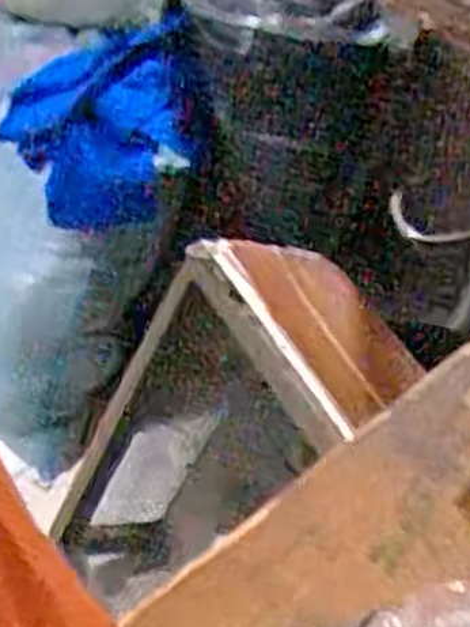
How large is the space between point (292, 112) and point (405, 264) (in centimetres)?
33.5

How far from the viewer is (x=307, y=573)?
2.397 ft

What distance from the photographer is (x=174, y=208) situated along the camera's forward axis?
5.227 feet

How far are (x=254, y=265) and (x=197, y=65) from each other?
55.5 centimetres

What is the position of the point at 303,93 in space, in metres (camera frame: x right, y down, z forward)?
(0.110, -0.353, 1.720)

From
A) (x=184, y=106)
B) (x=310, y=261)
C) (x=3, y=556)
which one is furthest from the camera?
(x=184, y=106)

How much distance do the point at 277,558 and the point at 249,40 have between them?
3.628 ft

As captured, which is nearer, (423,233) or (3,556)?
(3,556)

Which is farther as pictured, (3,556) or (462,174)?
(462,174)

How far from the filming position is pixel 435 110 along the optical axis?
164.8 centimetres

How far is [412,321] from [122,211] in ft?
1.95

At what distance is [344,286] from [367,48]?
42.4cm

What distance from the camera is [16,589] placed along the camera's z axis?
309mm

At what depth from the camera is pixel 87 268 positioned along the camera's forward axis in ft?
5.33

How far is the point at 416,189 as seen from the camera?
1.77 m

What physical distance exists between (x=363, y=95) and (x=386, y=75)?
0.171 ft

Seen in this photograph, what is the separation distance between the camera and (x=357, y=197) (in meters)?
1.83

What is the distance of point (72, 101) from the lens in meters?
1.60

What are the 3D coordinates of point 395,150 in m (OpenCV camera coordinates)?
(0.262, -0.264, 1.739)

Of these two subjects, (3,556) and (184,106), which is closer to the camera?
(3,556)

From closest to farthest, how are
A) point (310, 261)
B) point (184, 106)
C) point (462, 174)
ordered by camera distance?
point (310, 261) < point (184, 106) < point (462, 174)

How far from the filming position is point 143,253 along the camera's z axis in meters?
1.61

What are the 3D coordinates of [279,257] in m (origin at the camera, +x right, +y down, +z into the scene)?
(0.056, -0.070, 1.348)
